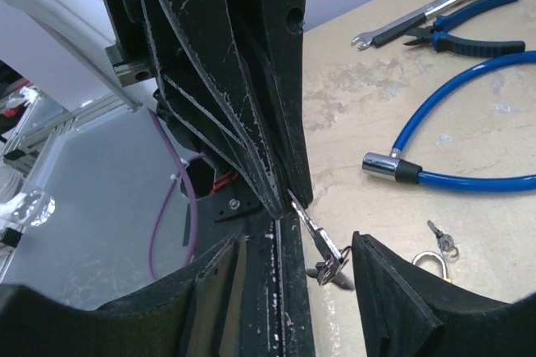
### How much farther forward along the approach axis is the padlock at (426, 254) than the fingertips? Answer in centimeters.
Roughly 7.9 cm.

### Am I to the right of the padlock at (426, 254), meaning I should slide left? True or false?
False.

